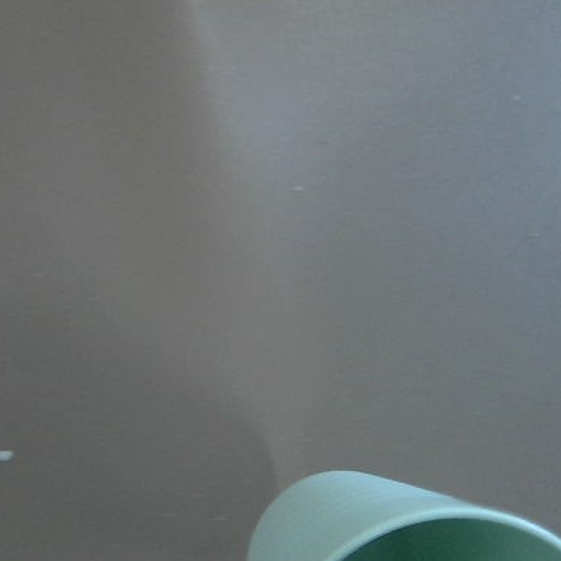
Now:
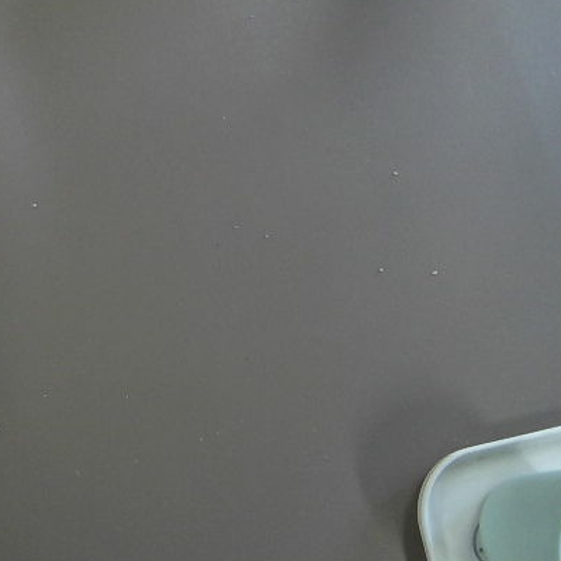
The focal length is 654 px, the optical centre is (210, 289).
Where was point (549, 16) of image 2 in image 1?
out of view
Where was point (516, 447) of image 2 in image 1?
out of view
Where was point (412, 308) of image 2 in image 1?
out of view
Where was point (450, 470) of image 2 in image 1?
out of view
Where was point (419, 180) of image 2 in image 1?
out of view
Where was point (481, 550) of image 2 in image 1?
out of view
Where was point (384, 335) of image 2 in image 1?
out of view
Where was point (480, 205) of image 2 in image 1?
out of view
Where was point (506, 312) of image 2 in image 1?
out of view
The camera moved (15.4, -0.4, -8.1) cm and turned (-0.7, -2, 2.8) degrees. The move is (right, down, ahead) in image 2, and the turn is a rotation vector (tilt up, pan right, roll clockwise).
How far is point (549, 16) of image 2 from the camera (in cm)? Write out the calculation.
Same point in image 1: out of view, so can't triangulate
Depth ≈ 41.7 cm
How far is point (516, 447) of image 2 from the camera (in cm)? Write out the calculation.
Same point in image 1: out of view, so can't triangulate
Depth ≈ 35.3 cm
